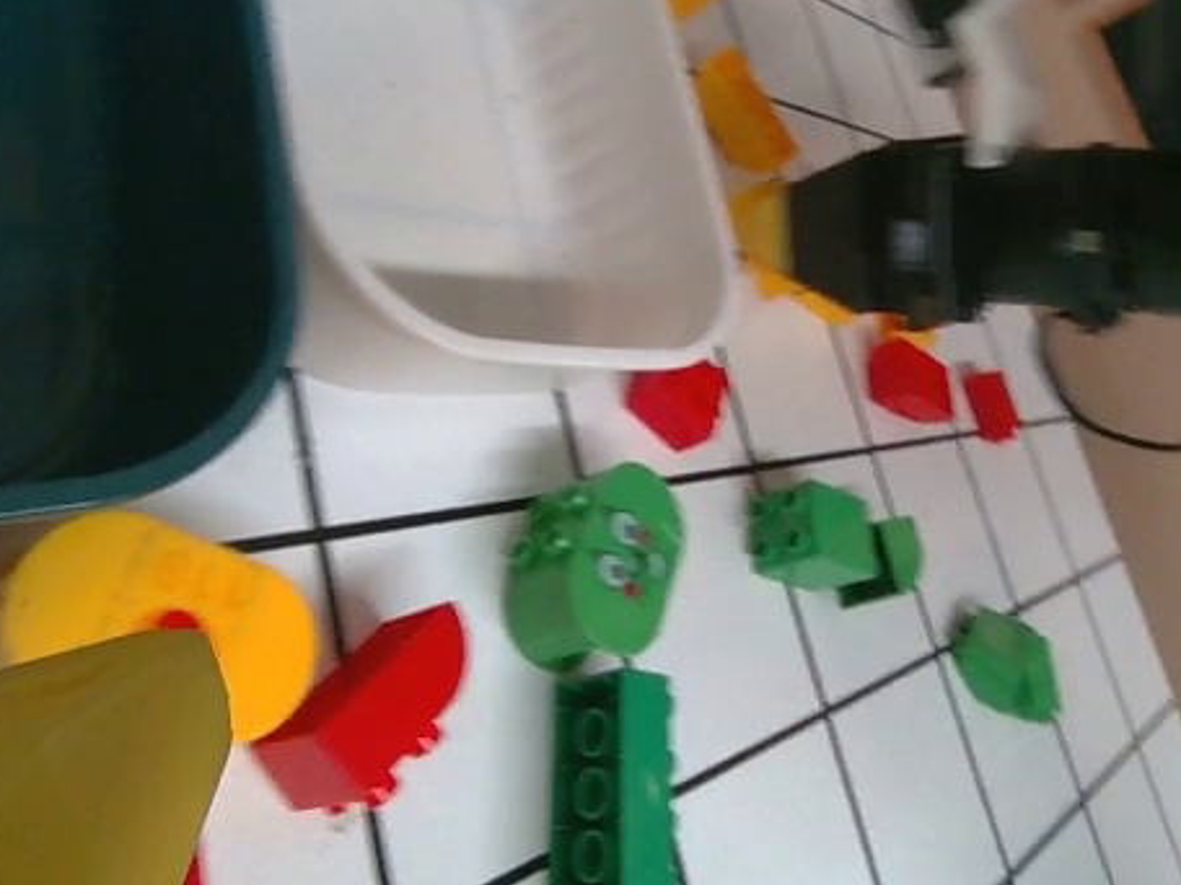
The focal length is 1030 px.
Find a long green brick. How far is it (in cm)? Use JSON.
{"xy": [612, 793], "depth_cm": 28.2}
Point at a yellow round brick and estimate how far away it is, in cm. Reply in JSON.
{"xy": [138, 591], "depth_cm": 20.4}
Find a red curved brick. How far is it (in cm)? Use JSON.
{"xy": [371, 710], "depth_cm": 23.2}
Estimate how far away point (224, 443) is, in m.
0.193
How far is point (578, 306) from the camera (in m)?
0.376
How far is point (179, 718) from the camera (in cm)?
8.7
